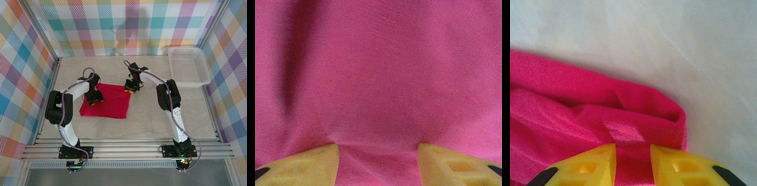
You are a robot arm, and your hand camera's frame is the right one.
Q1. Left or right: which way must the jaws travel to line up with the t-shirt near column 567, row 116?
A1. left

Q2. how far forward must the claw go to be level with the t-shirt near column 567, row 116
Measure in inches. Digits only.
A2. 0.4

